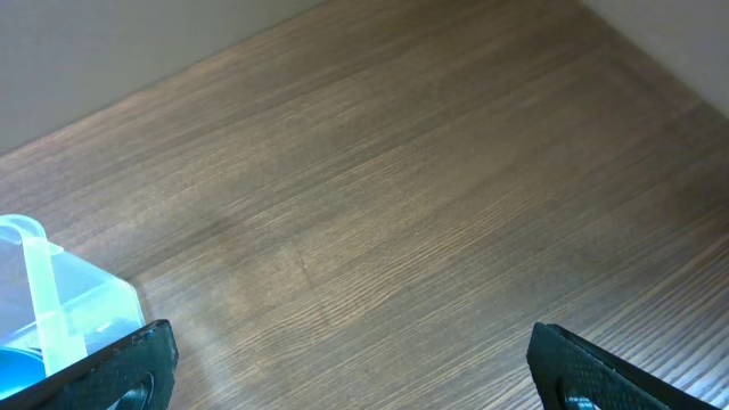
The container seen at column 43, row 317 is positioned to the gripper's left.
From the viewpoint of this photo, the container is 22.7 centimeters away.
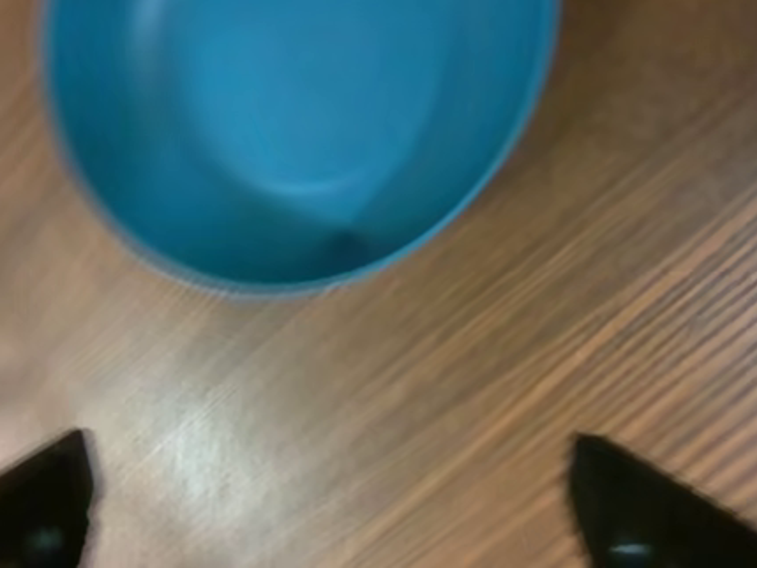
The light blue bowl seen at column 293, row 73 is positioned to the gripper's left.
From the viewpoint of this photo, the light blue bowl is 25.5 centimeters away.
